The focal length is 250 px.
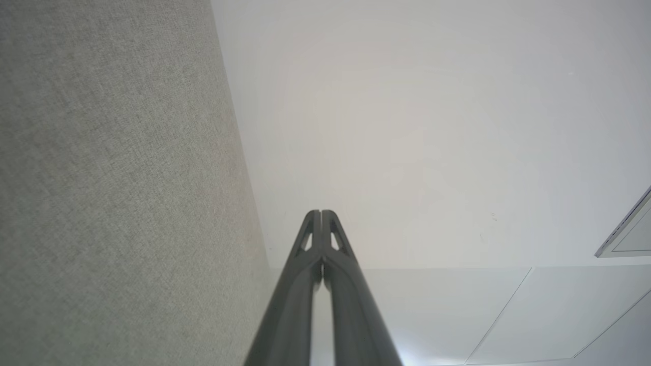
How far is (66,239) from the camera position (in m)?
0.125

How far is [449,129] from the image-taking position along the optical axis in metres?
0.526

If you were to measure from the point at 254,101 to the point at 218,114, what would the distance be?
0.244m

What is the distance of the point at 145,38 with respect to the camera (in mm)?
181

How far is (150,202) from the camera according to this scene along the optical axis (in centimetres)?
18.4

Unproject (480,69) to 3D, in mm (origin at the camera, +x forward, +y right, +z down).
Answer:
(452, 289, -196)

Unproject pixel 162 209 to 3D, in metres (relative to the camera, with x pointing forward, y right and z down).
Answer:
(0.196, -0.128, 0.027)

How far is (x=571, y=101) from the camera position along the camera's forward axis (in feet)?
1.519

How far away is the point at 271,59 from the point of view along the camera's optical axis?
0.489 m

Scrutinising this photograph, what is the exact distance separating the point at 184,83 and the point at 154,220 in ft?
0.422

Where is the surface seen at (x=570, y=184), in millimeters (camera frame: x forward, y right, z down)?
(562, 579, 21)

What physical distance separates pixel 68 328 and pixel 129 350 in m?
0.054

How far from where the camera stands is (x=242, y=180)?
0.382m

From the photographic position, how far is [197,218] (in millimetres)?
246

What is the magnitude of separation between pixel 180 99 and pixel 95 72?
8.3cm

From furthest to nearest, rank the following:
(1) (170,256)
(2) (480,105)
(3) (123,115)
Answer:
1. (2) (480,105)
2. (1) (170,256)
3. (3) (123,115)

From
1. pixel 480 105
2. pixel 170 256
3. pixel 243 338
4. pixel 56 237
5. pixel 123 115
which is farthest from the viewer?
pixel 480 105

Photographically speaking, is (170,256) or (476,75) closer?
(170,256)

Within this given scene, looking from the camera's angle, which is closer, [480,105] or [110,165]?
[110,165]

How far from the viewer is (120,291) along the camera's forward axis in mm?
157

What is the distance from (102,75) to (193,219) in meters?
0.139

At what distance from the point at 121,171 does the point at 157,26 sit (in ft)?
0.401

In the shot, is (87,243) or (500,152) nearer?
(87,243)
